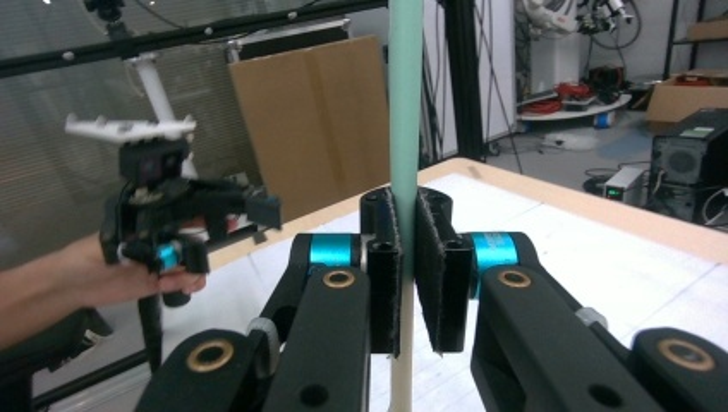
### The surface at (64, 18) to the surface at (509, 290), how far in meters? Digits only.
2.92

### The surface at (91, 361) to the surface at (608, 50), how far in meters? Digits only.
3.86

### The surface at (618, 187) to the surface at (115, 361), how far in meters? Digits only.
2.06

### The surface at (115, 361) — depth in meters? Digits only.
1.30

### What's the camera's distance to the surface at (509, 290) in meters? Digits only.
0.06

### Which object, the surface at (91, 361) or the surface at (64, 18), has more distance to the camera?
surface at (64, 18)

